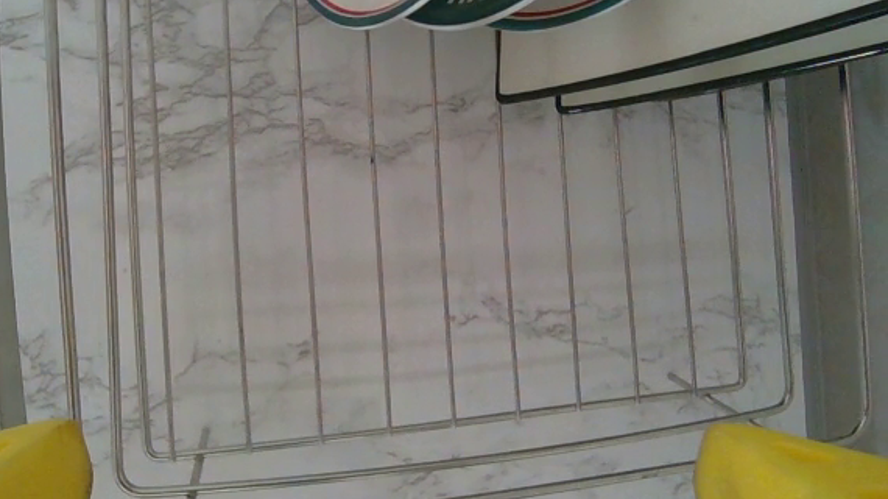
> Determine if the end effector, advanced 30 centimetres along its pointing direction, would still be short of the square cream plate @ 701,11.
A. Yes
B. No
B
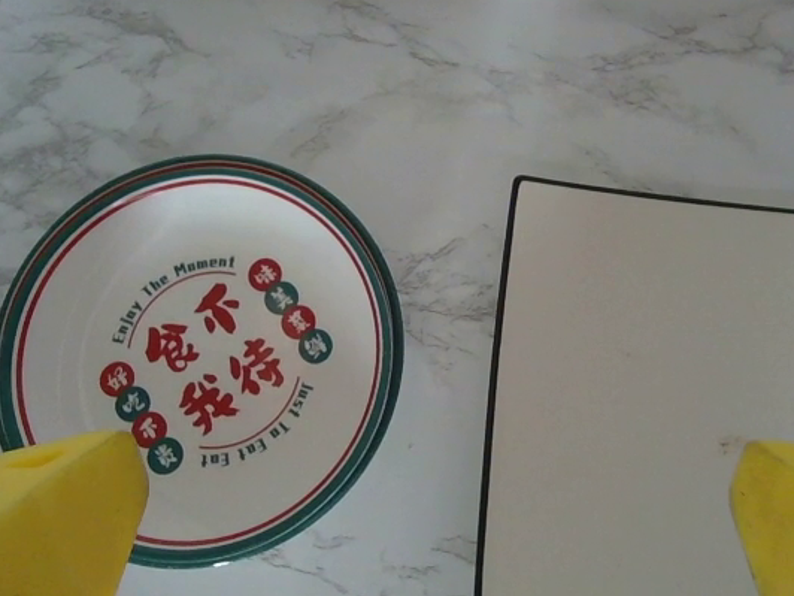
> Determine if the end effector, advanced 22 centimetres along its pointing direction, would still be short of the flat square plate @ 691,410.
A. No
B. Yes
A
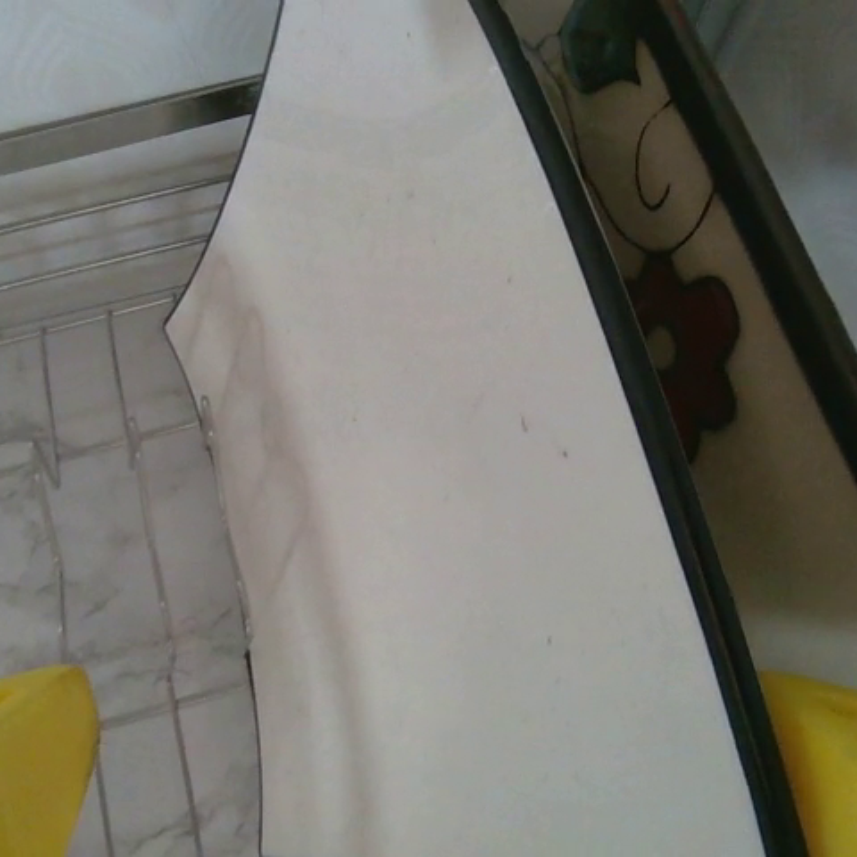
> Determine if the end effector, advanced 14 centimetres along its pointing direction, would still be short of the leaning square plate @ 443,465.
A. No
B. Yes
A
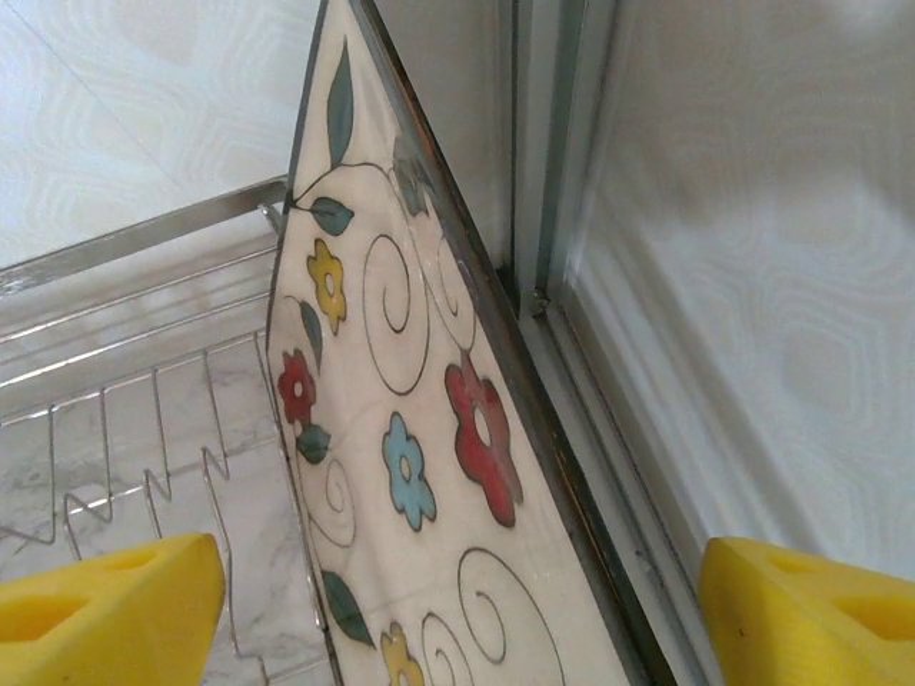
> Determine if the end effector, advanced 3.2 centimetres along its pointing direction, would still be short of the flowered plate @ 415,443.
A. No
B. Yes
B
